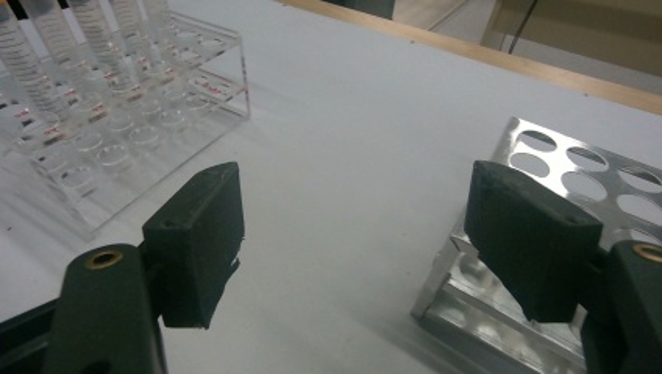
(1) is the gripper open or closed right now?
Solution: Open, jaws apart
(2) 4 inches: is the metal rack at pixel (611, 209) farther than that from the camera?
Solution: yes
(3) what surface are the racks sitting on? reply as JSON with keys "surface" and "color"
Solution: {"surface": "tabletop", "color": "white"}
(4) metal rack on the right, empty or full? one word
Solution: Empty
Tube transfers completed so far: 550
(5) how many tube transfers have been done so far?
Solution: 550 tube transfers have been completed so far.
